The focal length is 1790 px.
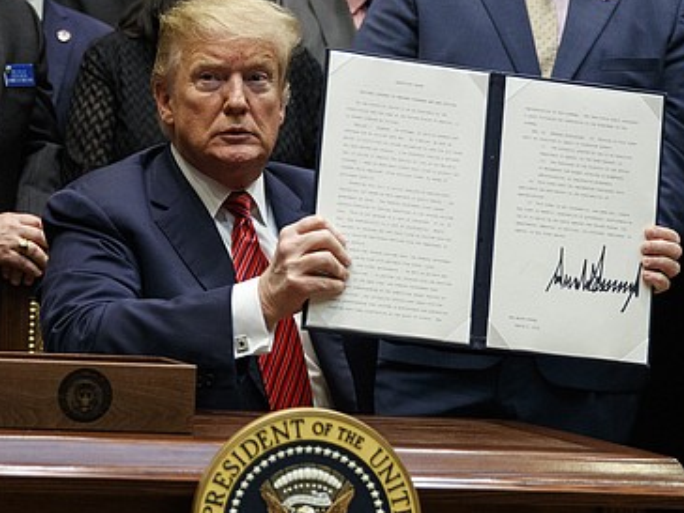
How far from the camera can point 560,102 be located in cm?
275

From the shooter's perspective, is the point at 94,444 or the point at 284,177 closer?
the point at 94,444

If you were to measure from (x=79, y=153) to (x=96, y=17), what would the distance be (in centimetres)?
107

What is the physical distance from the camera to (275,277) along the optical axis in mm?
2527

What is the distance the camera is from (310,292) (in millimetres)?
2531

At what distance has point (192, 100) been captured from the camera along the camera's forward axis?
2755mm

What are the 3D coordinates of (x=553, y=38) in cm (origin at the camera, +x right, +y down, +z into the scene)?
(40, -41, 339)

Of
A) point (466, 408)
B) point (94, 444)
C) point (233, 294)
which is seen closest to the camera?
point (94, 444)

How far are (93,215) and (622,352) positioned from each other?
2.73 feet

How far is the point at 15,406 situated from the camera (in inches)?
84.4

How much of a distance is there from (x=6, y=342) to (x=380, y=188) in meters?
0.90

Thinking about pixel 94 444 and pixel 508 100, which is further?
pixel 508 100

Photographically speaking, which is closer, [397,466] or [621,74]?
[397,466]

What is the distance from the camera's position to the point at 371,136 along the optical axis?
8.56 feet

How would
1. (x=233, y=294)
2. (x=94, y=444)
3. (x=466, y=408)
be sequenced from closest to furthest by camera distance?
1. (x=94, y=444)
2. (x=233, y=294)
3. (x=466, y=408)

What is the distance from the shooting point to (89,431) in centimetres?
216

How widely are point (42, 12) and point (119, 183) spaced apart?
1.53 m

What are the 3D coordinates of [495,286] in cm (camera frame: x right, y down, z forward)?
(23, 4, 269)

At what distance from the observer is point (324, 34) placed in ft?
13.7

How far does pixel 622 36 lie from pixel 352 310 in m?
1.05

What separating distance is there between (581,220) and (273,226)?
1.59ft

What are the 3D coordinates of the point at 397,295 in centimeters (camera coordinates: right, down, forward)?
(8, 6, 262)

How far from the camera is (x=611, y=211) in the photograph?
2.76 metres
